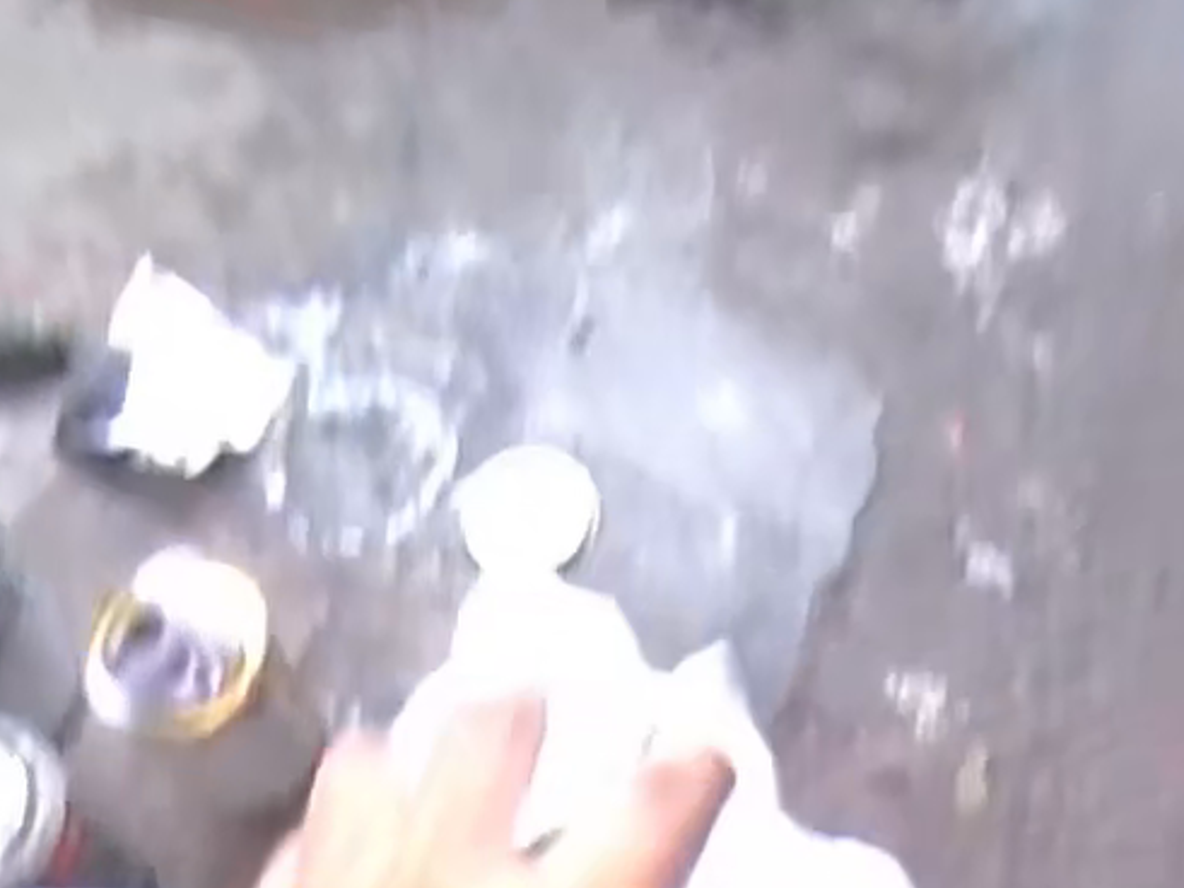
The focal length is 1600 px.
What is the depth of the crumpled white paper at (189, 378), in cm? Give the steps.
Endpoints: (107, 325), (265, 437)
Actual size ≈ 9.7 cm
Apparent size = √((265 − 107)² + (437 − 325)²) = 194 px
Distance = focal length × actual size ÷ apparent size = 1600 × 9.7 ÷ 194 = 80.0 cm
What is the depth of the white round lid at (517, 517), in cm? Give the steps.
Endpoints: (453, 505), (601, 505)
Actual size ≈ 7.2 cm
Apparent size = 601 − 453 = 148 px
Distance = focal length × actual size ÷ apparent size = 1600 × 7.2 ÷ 148 = 77.8 cm
